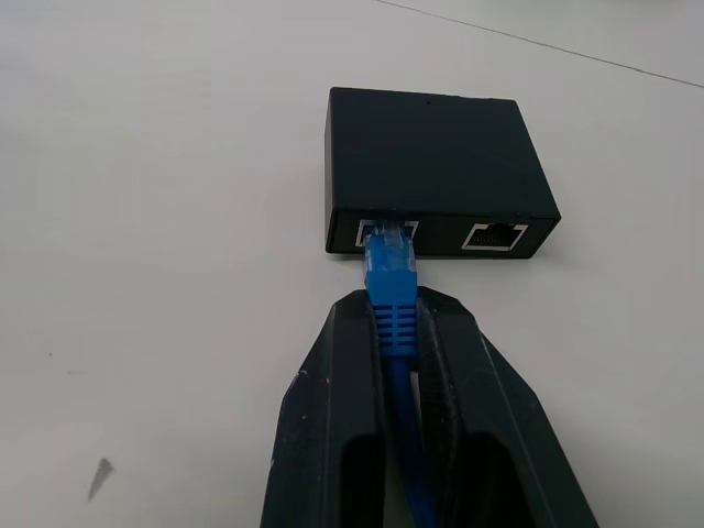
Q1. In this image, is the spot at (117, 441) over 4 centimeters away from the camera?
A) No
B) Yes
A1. B

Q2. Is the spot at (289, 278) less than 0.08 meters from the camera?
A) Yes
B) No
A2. B

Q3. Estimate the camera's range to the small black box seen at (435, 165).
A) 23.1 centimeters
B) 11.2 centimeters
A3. B

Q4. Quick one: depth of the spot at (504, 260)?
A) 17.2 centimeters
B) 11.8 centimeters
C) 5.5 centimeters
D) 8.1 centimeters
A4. B

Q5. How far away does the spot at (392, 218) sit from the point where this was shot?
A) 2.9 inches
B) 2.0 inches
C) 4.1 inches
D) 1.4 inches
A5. C

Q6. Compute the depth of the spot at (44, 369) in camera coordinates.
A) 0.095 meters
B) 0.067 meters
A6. A

